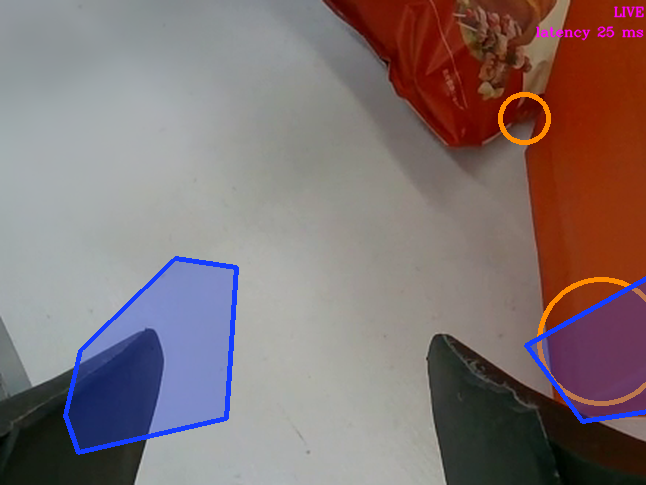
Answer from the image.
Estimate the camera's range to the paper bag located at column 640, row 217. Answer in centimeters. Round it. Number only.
23
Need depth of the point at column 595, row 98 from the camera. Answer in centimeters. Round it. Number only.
28
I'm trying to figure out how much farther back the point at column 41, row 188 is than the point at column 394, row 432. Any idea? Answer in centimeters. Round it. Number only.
14
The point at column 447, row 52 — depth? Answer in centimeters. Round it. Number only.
40
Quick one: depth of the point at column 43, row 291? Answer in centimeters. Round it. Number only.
48
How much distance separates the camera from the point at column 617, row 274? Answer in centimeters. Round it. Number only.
26
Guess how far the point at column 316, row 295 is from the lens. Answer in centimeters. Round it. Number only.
44
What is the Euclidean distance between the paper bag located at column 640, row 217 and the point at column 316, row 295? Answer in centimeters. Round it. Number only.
26
